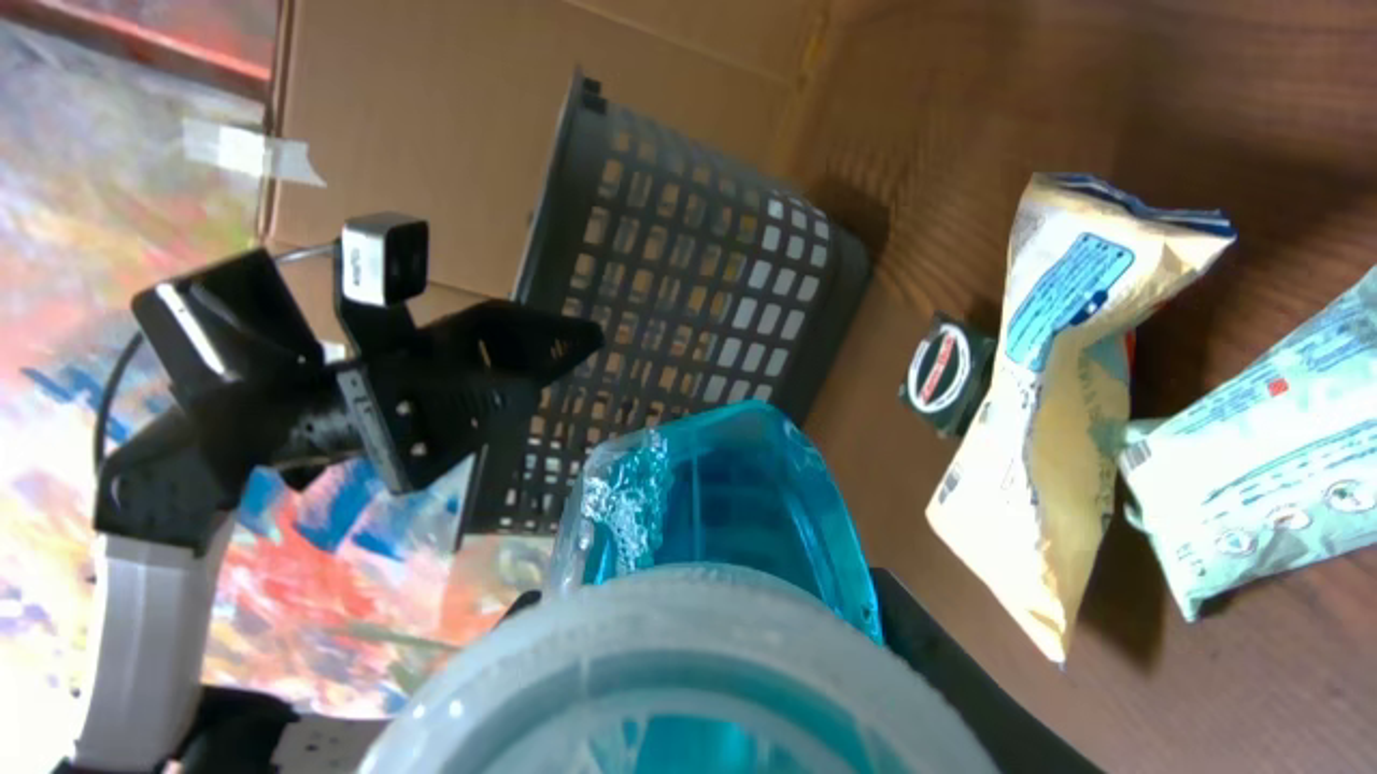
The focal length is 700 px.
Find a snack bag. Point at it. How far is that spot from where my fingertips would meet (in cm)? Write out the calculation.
Where the fingertips would meet: pixel (680, 639), depth ~ 9.5 cm
Snack bag: pixel (1106, 254), depth ~ 27.0 cm
Forward = object depth - fingertip depth = 27.0 - 9.5 = 17.5 cm
Right of the fingertips ~ 16.6 cm
Down from the fingertips ~ -8.5 cm
Total distance = sqrt(forward**2 + right**2 + down**2) = sqrt(17.5**2 + 16.6**2 + (-8.5)**2) = 25.6 cm
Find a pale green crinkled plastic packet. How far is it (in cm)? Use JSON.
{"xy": [1251, 474], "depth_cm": 23.7}
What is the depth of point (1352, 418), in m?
0.21
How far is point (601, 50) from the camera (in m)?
0.84
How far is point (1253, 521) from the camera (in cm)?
23.8
